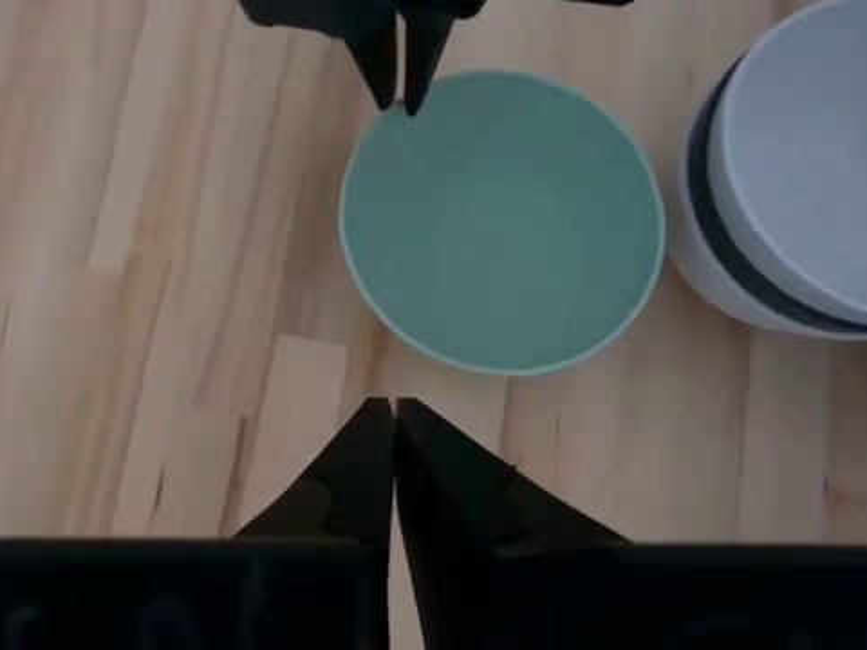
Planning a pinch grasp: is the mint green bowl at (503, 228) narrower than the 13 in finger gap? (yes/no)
Yes.
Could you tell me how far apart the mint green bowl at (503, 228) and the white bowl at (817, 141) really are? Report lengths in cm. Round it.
Straight line: 15 cm.
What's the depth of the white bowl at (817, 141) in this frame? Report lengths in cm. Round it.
That's 27 cm.
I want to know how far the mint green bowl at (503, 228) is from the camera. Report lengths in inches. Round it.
12 in, roughly.
